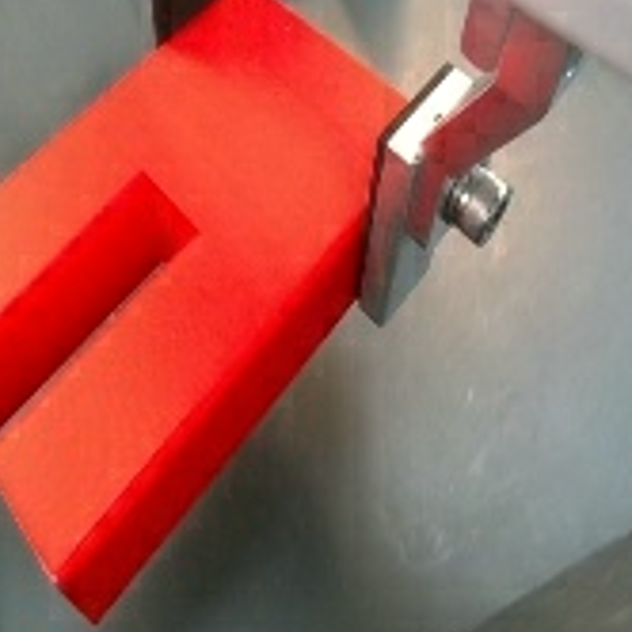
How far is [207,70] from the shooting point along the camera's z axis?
147 mm

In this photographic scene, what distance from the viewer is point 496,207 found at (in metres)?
0.122

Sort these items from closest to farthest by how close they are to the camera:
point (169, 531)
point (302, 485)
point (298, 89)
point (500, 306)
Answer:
point (169, 531)
point (298, 89)
point (302, 485)
point (500, 306)

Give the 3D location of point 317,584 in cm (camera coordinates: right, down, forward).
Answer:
(0.0, 5.2, 15.7)

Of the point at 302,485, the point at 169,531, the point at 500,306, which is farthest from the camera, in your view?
the point at 500,306

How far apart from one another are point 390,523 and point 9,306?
0.344 ft

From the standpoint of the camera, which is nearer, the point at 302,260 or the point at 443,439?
the point at 302,260

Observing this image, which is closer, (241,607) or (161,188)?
(161,188)

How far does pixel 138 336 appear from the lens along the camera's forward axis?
11.6 cm

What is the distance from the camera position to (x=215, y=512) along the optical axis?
16.3 centimetres

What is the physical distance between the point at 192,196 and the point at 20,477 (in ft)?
0.186

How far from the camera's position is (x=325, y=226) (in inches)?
5.07

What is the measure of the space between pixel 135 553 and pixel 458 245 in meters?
0.134

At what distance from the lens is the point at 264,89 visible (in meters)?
0.145

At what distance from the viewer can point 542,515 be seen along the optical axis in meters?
0.167

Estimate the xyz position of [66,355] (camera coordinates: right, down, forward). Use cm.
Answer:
(-5.9, 0.7, 13.6)

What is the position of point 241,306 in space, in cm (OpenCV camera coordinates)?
(-1.5, -0.1, 12.0)

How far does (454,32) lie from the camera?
9.90 inches

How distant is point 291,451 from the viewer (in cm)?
17.2

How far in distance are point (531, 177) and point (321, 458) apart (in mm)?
112

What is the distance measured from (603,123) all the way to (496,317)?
0.083m

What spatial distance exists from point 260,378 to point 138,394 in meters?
0.026

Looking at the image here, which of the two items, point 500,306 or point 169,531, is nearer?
point 169,531
